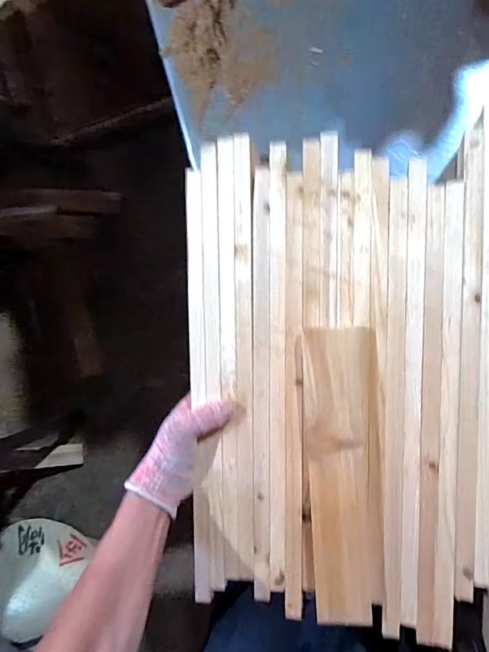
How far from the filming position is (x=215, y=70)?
1.732ft

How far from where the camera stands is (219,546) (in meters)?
0.50

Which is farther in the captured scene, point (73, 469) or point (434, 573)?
point (73, 469)

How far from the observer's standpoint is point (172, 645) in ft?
4.53

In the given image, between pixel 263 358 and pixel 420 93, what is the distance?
0.36m

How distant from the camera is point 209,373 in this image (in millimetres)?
490

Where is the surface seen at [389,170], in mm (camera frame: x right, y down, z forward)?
(153, -163, 433)

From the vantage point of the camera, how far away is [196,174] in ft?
1.58

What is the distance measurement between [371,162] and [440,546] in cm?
41.4

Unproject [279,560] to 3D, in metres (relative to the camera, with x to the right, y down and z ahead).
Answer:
(0.042, 0.266, 0.482)

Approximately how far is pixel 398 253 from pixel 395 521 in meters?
0.29

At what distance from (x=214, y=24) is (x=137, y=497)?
0.56 meters

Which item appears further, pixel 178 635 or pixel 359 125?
pixel 178 635

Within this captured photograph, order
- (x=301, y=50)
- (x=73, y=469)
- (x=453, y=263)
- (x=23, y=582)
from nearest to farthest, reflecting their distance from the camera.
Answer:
(x=453, y=263)
(x=301, y=50)
(x=23, y=582)
(x=73, y=469)

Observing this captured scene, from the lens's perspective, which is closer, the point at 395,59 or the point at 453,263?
the point at 453,263

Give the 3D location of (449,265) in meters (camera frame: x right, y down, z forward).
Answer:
(0.212, -0.062, 0.419)

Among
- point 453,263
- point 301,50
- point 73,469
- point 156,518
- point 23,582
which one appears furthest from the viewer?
point 73,469

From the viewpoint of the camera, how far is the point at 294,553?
0.48 m

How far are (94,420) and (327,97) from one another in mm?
1161

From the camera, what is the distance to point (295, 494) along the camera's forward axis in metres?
0.47

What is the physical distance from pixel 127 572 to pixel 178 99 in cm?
53.4

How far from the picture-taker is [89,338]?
1.31 m

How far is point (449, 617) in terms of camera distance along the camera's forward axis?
429mm
